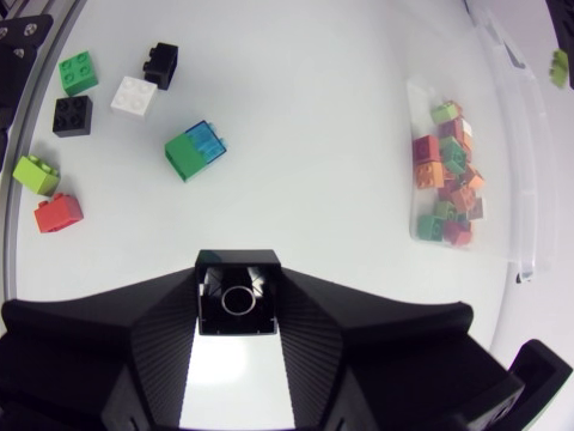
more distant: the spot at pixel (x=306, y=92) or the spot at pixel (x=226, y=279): the spot at pixel (x=306, y=92)
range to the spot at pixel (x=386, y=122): 31.5 centimetres
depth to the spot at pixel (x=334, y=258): 27.7 centimetres
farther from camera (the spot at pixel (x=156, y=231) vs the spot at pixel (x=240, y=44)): the spot at pixel (x=240, y=44)
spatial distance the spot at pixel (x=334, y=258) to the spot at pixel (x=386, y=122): 18.1 centimetres
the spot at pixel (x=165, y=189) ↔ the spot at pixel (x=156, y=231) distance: 3.7 centimetres
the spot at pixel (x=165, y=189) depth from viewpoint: 21.2 centimetres
